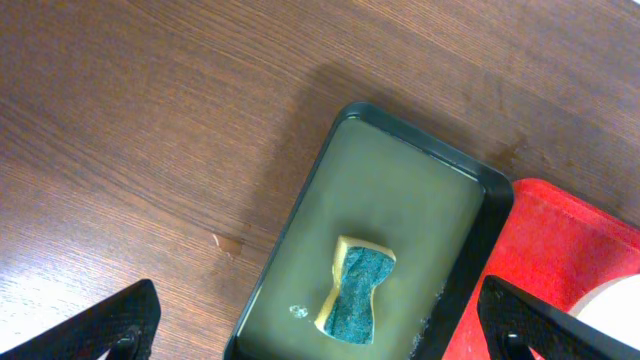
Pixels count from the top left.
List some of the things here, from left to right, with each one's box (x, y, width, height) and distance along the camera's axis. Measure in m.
1. dark green tray: [223, 103, 291, 257]; 0.319 m
2. teal and yellow sponge: [315, 236, 81, 108]; 0.301 m
3. red cloth: [443, 179, 197, 181]; 0.353 m

